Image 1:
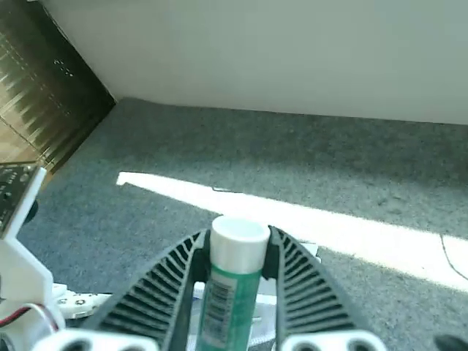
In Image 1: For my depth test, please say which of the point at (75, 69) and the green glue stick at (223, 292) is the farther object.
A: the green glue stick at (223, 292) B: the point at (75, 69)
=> B: the point at (75, 69)
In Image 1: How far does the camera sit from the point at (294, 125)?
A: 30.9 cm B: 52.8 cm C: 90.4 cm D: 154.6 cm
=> B: 52.8 cm
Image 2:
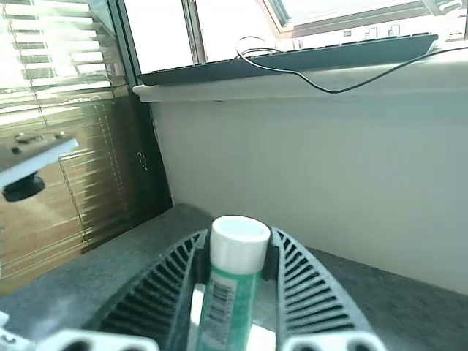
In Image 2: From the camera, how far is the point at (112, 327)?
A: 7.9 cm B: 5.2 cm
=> A: 7.9 cm
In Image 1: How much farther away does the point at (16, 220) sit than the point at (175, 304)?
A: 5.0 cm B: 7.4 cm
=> A: 5.0 cm
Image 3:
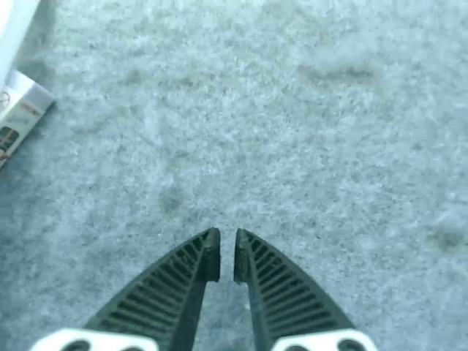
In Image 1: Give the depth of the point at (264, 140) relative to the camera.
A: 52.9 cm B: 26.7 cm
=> A: 52.9 cm
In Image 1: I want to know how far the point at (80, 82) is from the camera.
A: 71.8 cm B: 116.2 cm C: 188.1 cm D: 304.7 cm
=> A: 71.8 cm
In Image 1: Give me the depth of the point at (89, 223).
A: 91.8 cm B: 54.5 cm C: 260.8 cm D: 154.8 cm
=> B: 54.5 cm
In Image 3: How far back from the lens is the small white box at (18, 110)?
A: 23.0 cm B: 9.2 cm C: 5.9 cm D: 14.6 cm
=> D: 14.6 cm
